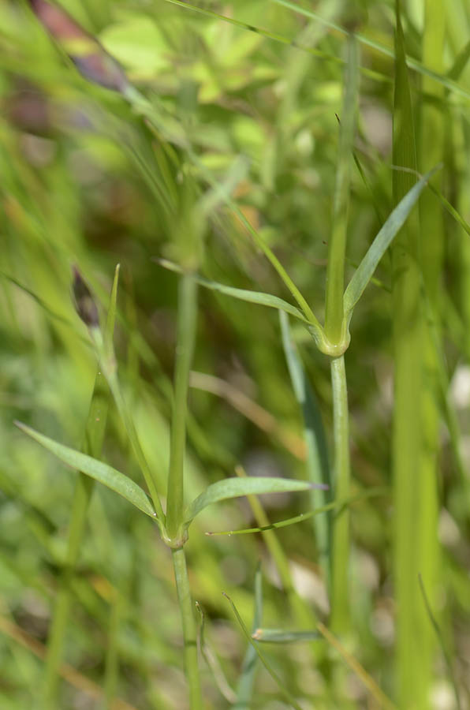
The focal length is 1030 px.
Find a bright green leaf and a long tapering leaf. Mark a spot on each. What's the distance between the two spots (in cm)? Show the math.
Bright green leaf: pixel (382, 244), depth ≈ 16.6 cm
Long tapering leaf: pixel (240, 292), depth ≈ 16.8 cm
Offset across the image ≈ 2.4 cm
Depth offset = 16.8 - 16.6 = 0.2 cm
Straight-line distance = √(offset across the image² + depth offset²) = √(2.4² + 0.2²) = 2.4 cm
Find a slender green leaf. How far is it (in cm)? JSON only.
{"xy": [310, 437], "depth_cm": 20.8}
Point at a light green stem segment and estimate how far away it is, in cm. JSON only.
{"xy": [341, 200], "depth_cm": 15.9}
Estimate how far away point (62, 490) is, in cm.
27.8
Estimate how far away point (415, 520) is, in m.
0.212
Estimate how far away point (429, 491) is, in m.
0.218
